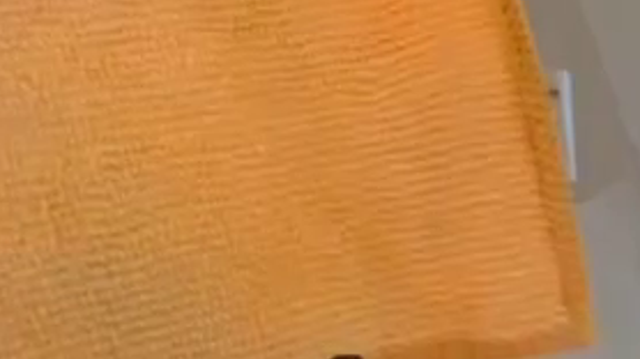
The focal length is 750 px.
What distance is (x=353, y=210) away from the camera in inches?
5.70

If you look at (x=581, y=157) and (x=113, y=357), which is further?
(x=581, y=157)

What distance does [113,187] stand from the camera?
137 millimetres

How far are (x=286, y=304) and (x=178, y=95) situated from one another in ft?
0.138

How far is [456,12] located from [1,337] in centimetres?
10.3

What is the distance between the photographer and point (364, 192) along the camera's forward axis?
145 millimetres

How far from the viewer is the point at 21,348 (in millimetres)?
132

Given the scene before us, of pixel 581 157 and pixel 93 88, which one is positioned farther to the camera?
pixel 581 157

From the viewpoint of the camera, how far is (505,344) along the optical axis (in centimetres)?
14.9

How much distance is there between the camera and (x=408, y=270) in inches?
5.74

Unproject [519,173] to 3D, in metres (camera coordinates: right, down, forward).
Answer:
(0.041, -0.001, 0.153)

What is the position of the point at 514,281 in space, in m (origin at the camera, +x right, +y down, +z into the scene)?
(0.040, 0.021, 0.149)

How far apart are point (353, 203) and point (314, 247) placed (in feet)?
0.037

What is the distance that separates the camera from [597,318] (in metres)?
0.163

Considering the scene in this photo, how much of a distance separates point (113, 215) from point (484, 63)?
77mm

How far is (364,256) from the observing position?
144 millimetres

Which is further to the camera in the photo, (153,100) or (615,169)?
(615,169)

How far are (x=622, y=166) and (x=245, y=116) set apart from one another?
8.8 centimetres

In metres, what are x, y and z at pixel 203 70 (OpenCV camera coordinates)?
(-0.020, -0.019, 0.144)

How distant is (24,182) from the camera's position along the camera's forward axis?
0.135 metres

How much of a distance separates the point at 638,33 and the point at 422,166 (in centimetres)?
7.0
